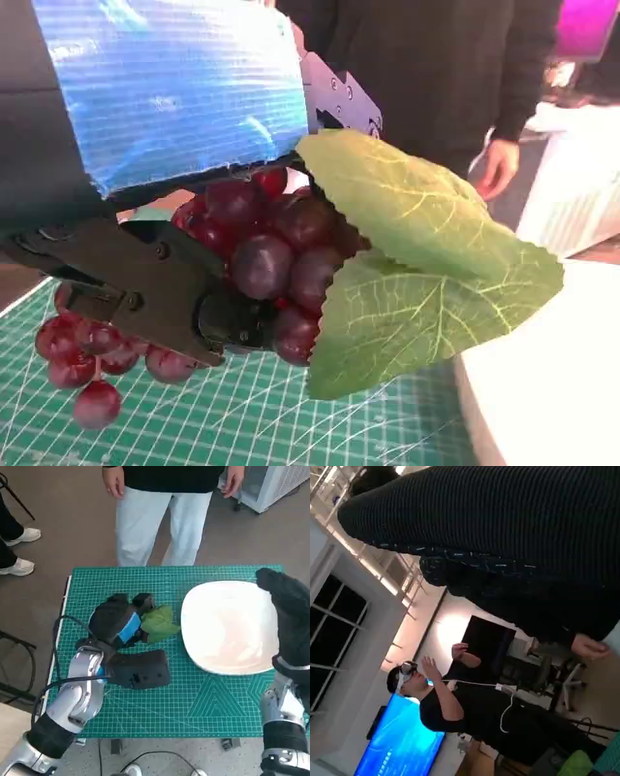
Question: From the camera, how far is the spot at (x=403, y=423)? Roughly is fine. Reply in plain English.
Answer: The image puts the spot at (x=403, y=423) at a depth of 0.22 m.

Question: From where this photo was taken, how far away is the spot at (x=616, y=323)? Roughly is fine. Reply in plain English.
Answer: The spot at (x=616, y=323) appears at a camera distance of 0.28 m.

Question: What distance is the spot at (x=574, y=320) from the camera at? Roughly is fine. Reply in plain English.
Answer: From the lens, the spot at (x=574, y=320) is about 0.28 m away.

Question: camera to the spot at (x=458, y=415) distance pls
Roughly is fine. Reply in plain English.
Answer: The camera depth at the spot at (x=458, y=415) is 0.23 m.

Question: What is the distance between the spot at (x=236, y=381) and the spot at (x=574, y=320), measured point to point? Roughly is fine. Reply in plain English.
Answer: A string stretched from the spot at (x=236, y=381) to the spot at (x=574, y=320) would measure 0.25 m.

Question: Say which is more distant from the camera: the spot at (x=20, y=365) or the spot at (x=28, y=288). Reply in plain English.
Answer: Of the pair the spot at (x=20, y=365) and the spot at (x=28, y=288), the one farther out is the spot at (x=28, y=288).

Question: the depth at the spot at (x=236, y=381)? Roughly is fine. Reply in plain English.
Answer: From the viewpoint of this photo, the spot at (x=236, y=381) is 0.24 m away.

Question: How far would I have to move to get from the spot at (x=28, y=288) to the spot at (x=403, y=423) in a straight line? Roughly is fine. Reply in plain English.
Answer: The spot at (x=28, y=288) and the spot at (x=403, y=423) are 0.30 m apart.

